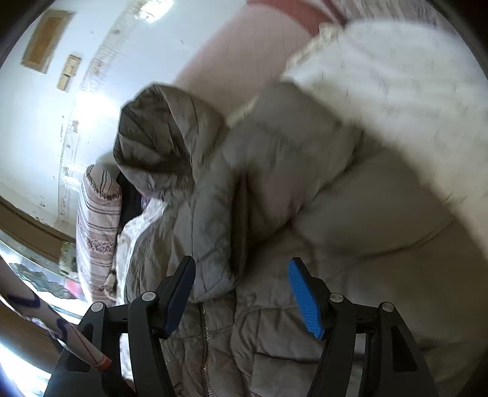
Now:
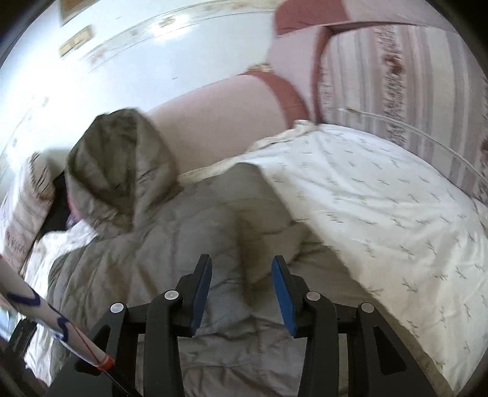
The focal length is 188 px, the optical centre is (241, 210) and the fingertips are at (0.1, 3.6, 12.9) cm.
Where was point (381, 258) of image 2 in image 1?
[457, 153]
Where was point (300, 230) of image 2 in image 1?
[351, 134]
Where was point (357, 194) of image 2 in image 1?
[410, 79]
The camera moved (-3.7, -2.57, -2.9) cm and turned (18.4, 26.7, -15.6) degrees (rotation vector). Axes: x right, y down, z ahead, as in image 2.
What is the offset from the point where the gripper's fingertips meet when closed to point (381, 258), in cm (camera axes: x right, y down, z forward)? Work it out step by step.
In image 1: (457, 153)
Lens distortion: too large to triangulate
Depth by eye ≈ 17.7 cm
Right of the camera ≈ 17.1 cm
Down from the camera ≈ 5.9 cm
Offset = (right, down, depth) - fingertips = (17.1, 5.9, 17.7) - (0.1, 3.6, 12.9) = (17.0, 2.3, 4.8) cm
Would the fingertips close on that exact spot? no
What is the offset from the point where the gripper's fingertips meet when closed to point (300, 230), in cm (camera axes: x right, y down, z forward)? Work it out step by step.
In image 1: (351, 134)
Lens distortion: too large to triangulate
Depth by eye ≈ 21.1 cm
Right of the camera ≈ 6.9 cm
Down from the camera ≈ 2.3 cm
Offset = (right, down, depth) - fingertips = (6.9, 2.3, 21.1) - (0.1, 3.6, 12.9) = (6.8, -1.3, 8.2) cm
Would the fingertips close on that exact spot? no
